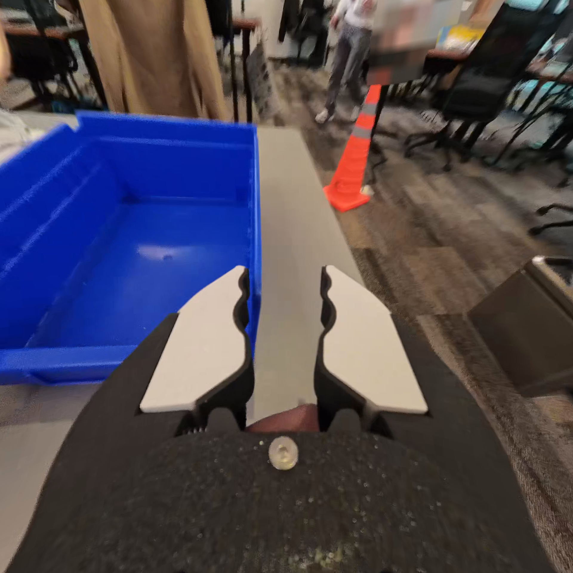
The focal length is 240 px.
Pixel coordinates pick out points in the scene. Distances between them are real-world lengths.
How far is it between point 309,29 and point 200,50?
4.70m

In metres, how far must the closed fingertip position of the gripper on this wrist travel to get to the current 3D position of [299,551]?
0.12

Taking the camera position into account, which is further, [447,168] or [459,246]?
[447,168]

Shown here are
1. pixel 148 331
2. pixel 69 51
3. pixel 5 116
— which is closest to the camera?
pixel 148 331

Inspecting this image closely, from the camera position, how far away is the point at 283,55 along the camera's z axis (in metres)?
4.87

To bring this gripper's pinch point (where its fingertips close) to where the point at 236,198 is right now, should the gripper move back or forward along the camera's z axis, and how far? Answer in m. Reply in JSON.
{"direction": "forward", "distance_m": 0.231}

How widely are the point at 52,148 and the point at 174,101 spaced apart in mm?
1629

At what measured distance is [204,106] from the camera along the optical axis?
146.3 cm

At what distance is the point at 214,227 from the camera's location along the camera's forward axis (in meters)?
0.33

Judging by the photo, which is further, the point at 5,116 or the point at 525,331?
the point at 525,331

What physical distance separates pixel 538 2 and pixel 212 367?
6.63 meters

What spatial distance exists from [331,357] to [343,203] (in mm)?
1797

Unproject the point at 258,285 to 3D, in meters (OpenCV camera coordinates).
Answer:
(-0.017, -0.001, 0.147)

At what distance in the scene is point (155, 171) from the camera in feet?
1.11

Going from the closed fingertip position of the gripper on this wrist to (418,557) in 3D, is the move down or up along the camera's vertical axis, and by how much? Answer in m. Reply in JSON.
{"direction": "down", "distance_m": 0.052}

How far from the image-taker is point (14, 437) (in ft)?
0.55

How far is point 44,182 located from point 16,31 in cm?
237.9

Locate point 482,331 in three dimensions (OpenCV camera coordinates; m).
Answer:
(0.926, 0.213, 1.134)

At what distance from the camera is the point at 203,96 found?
141.4 cm

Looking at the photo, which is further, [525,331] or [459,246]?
[459,246]

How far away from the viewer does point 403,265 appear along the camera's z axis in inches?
55.43

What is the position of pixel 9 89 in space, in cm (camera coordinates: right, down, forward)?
(-304.1, -216.1, 264.4)

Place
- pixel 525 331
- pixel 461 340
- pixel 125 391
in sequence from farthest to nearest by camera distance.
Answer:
pixel 461 340, pixel 525 331, pixel 125 391

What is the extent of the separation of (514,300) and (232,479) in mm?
1339

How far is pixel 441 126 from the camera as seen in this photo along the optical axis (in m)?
3.08

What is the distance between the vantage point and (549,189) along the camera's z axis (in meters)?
2.23

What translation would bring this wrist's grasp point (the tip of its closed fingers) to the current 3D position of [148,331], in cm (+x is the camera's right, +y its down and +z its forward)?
(-12.9, 5.2, 8.2)
